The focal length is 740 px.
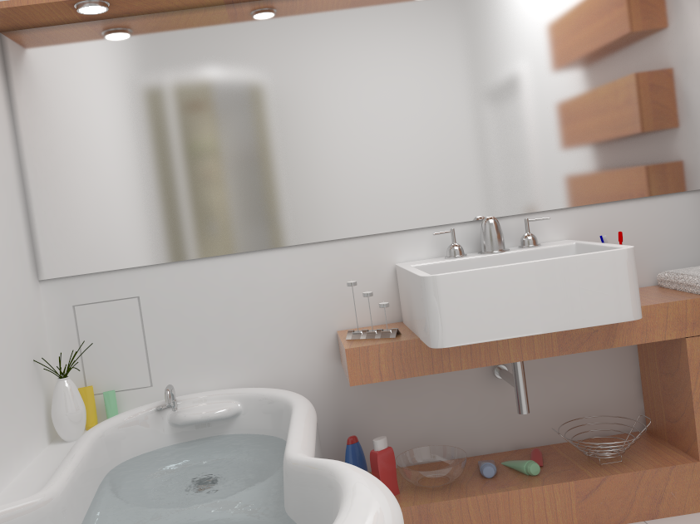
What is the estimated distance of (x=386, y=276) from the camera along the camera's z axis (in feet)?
8.91

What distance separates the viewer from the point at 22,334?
2.38 metres

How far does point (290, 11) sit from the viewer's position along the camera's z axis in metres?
2.61

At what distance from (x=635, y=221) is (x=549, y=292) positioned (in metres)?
0.78

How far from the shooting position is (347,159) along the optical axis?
2665 millimetres

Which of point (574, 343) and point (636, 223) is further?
point (636, 223)

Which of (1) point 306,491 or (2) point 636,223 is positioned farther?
(2) point 636,223

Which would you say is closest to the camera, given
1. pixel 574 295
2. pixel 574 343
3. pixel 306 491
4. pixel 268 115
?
pixel 306 491

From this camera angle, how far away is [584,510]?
2466 mm

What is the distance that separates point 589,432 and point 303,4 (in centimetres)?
190

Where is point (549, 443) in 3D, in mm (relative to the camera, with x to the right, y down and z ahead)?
(749, 679, 2816)

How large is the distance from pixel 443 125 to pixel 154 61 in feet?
3.49

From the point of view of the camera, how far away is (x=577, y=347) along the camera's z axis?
2.43 meters

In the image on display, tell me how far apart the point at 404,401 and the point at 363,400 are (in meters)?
0.15

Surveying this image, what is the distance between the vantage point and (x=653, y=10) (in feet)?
8.96

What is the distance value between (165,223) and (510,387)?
1408 mm

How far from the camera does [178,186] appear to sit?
2.62 metres

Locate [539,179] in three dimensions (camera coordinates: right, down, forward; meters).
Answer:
(0.70, -0.30, 2.74)

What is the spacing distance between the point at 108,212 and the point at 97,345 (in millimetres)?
483

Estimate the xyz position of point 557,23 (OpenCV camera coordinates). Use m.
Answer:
(0.76, -0.87, 2.70)

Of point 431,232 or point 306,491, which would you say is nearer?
point 306,491

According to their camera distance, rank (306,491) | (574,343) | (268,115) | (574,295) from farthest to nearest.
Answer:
1. (268,115)
2. (574,343)
3. (574,295)
4. (306,491)

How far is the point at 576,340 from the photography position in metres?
2.42
